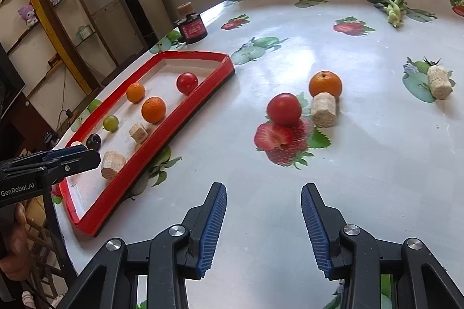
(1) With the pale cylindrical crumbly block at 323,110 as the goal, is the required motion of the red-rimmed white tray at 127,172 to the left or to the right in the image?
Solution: Right
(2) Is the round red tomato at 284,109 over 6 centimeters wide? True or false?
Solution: False
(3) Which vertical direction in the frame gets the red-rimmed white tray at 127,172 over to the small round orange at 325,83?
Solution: Up
